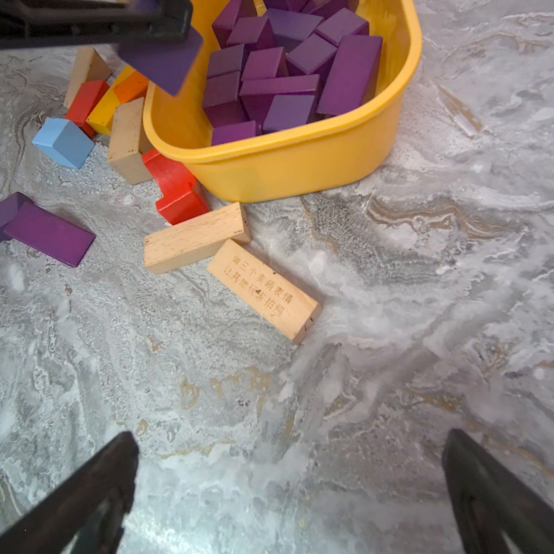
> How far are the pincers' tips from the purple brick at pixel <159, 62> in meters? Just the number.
0.158
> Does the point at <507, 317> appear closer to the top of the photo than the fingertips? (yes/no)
yes
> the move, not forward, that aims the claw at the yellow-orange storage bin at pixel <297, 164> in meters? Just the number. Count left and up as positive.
(-0.006, +0.059)
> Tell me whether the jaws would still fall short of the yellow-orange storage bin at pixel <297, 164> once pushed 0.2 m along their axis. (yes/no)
no
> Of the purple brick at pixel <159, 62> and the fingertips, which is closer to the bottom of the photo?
the fingertips
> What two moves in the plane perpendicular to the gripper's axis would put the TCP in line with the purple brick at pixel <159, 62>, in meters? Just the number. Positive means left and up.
(+0.059, +0.104)
